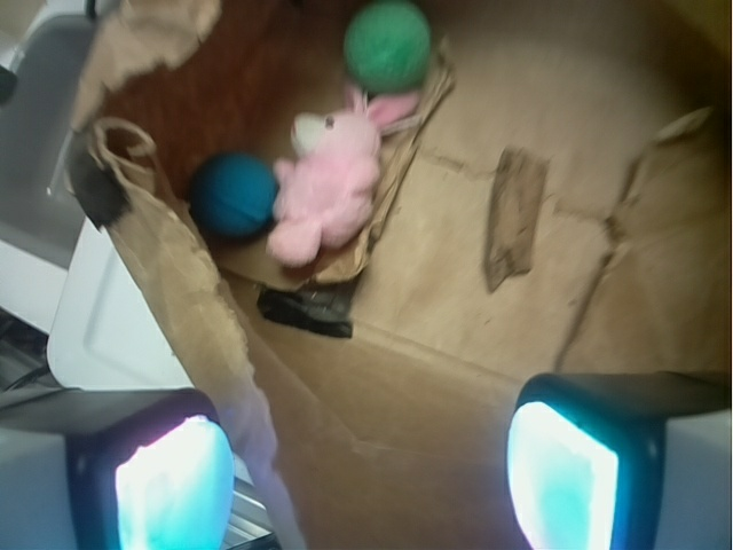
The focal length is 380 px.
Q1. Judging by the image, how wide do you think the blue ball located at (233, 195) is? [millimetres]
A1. 38 millimetres

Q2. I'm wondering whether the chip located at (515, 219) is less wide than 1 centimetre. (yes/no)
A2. No

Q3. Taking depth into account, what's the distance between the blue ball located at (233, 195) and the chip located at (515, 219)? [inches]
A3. 4.9 inches

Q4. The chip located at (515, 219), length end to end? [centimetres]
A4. 6.1 centimetres

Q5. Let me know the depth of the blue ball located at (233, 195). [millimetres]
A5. 165 millimetres

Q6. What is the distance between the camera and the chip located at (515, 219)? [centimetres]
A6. 16.3 centimetres

